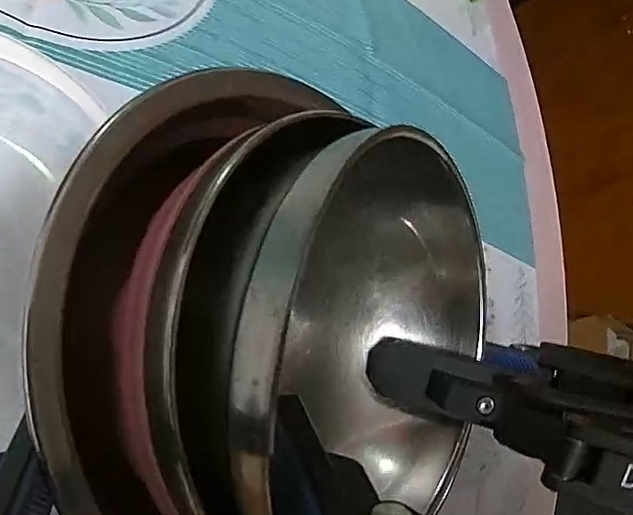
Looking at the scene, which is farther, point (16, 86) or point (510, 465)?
point (510, 465)

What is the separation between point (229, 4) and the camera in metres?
0.336

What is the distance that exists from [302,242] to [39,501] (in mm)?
68

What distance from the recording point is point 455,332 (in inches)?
6.90

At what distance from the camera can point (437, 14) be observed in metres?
0.541

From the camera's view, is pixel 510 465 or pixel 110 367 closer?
pixel 110 367

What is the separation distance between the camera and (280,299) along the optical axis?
94mm

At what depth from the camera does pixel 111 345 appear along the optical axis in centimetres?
9.8

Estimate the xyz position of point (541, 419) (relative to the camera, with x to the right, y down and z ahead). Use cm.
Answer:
(6.3, 4.1, 13.5)

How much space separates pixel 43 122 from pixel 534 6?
240.7 cm

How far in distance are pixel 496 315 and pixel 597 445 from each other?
1.196ft

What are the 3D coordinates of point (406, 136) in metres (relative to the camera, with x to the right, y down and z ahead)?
(0.023, -0.030, 0.134)

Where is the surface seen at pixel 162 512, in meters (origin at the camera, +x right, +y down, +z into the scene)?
(-0.029, 0.052, 0.099)

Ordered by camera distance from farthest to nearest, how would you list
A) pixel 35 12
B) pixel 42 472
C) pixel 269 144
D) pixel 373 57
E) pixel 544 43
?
1. pixel 544 43
2. pixel 373 57
3. pixel 35 12
4. pixel 269 144
5. pixel 42 472

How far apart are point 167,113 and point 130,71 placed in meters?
0.183

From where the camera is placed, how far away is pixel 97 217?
0.101 m

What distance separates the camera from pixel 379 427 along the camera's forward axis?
0.556 feet

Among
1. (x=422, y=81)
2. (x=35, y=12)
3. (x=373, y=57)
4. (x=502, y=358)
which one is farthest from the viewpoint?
(x=422, y=81)

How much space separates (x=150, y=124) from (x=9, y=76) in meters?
0.126

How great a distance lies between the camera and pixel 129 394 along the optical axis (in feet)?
0.311

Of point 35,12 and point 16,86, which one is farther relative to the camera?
point 35,12

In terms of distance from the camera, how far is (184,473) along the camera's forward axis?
9.0 centimetres

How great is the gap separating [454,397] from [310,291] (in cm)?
5.3
